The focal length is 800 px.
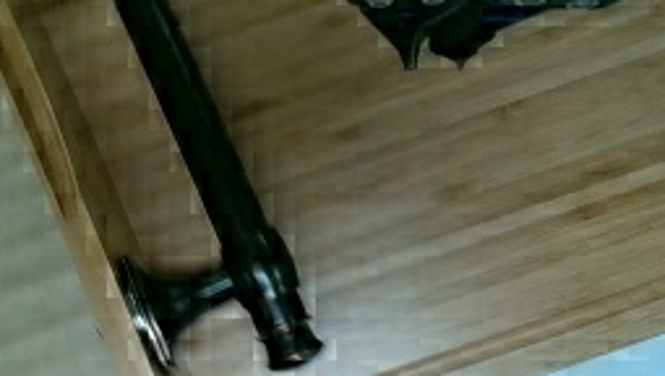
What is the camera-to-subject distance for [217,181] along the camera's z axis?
32.8 cm

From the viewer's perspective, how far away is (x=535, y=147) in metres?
0.397

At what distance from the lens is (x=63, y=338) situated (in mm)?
372

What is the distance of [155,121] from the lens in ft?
1.294

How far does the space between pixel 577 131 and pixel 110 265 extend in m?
0.232

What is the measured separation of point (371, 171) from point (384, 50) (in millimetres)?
60

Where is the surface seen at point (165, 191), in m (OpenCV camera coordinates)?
(-0.082, 0.002, 0.389)

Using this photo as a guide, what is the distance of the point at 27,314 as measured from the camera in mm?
373

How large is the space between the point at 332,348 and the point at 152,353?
0.357 feet

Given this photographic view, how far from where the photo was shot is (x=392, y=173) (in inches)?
15.44

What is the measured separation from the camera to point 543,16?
407 millimetres

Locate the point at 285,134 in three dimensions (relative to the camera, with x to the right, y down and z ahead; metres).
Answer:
(-0.023, -0.026, 0.393)

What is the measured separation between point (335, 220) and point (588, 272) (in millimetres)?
122

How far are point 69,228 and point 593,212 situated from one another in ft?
0.798

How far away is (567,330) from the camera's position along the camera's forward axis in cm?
38.7

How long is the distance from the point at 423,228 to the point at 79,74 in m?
0.187

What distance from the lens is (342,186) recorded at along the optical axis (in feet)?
1.280

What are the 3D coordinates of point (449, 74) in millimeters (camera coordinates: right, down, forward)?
(57, -56, 401)
